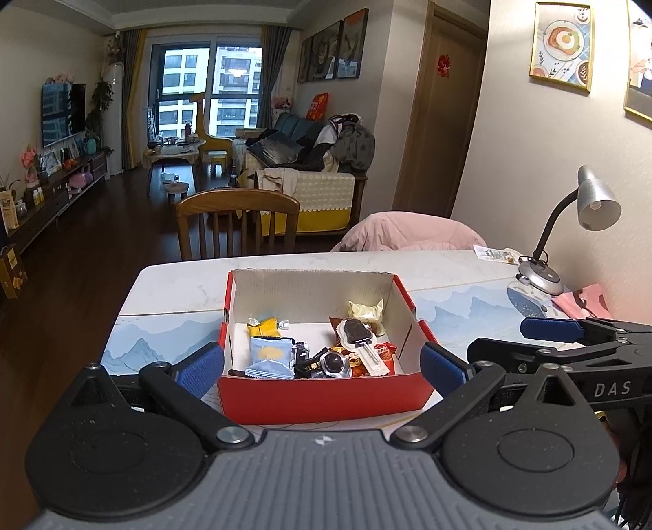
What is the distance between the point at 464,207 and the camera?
1.35 m

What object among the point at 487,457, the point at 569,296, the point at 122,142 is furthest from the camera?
the point at 122,142

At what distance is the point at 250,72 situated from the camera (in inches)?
157.99

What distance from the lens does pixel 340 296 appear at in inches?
20.61

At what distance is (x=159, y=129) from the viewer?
399.6 cm

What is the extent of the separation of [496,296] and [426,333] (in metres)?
0.44

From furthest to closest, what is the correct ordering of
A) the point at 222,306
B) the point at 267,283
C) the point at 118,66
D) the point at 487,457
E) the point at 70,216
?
1. the point at 118,66
2. the point at 70,216
3. the point at 222,306
4. the point at 267,283
5. the point at 487,457

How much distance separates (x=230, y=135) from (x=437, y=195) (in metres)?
3.48

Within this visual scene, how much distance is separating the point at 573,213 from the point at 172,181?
3864mm

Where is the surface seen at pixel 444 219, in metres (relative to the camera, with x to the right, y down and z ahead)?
(0.429, -0.184, 1.007)

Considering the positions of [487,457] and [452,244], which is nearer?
[487,457]

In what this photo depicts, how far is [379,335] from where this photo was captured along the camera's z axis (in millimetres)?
534

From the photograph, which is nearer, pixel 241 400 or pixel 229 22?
pixel 241 400

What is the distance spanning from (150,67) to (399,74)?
12.818ft

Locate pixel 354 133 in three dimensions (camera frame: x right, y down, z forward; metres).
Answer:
(0.239, -1.030, 2.109)

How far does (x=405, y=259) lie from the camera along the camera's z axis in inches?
31.79

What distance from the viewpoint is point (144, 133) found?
3.83 metres

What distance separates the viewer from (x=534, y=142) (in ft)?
2.98

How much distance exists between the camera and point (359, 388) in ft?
1.09

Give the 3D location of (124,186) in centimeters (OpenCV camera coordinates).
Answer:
(-258.6, -110.3, 325.6)

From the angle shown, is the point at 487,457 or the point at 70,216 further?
the point at 70,216

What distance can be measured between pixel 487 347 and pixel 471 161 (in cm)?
138.1

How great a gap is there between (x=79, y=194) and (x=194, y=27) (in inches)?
118.26
